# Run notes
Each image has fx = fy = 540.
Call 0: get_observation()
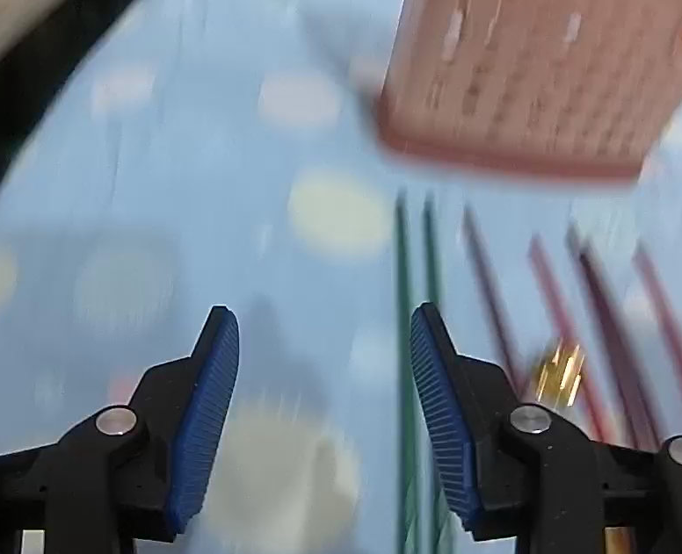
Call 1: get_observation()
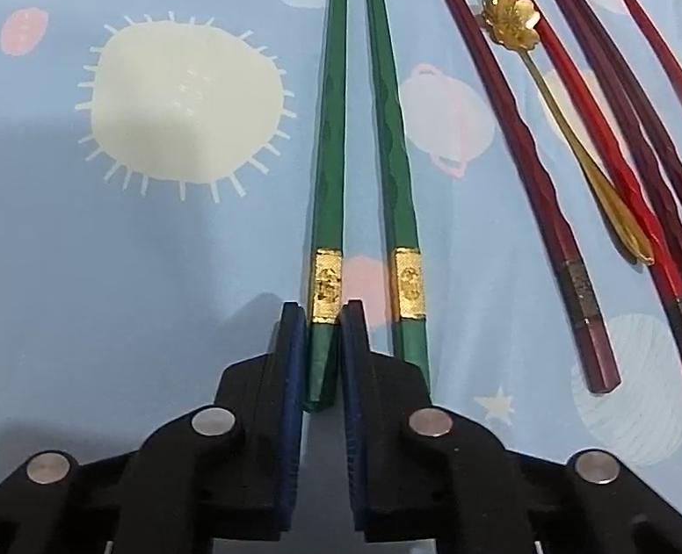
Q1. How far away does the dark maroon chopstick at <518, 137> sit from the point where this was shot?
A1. ~16.5cm

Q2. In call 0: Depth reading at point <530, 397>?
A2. ~23.0cm

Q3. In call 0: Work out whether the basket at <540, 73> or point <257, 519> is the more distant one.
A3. The basket at <540, 73>

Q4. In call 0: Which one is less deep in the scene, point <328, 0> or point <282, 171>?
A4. Point <282, 171>

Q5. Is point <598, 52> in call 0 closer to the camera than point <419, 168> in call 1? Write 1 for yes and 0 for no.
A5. 0

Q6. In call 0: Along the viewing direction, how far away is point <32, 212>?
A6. ~24.2cm

